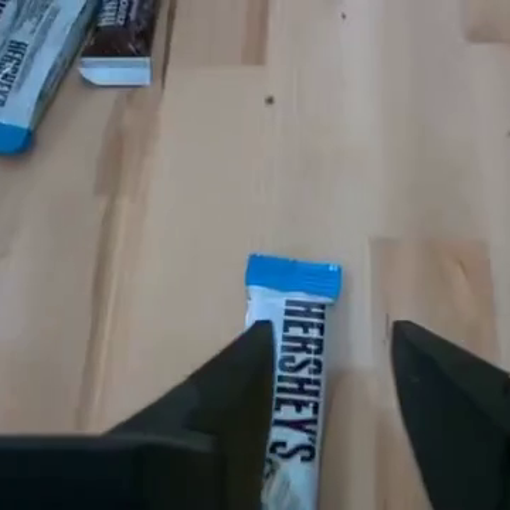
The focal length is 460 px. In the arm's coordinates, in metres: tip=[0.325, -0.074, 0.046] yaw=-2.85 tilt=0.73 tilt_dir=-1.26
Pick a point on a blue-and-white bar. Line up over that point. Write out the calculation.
Blue-and-white bar: at (295, 381)
Where the gripper would land: (326, 366)
Gap right in the picture ≈ -0.010 m
Gap up in the picture ≈ -0.005 m
Picture right, in the arm's axes = (cos(yaw), sin(yaw)) = (cos(-2.85), sin(-2.85)) = (-0.958, -0.287)
Picture up, in the arm's axes = (-sin(yaw), cos(yaw)) = (0.287, -0.958)
Move = gap right × picture right + gap up × picture up = -0.010 × (-0.958, -0.287) + (-0.005) × (0.287, -0.958) = (0.008, 0.008) m
Goal = tip + move = (0.325, -0.074) + (0.008, 0.008) = (0.333, -0.066) m
Distance to move = √(0.008² + 0.008²) = 0.011 m
Lined up to begin with (within 0.02 m)? 0.011 < 0.02, so yes
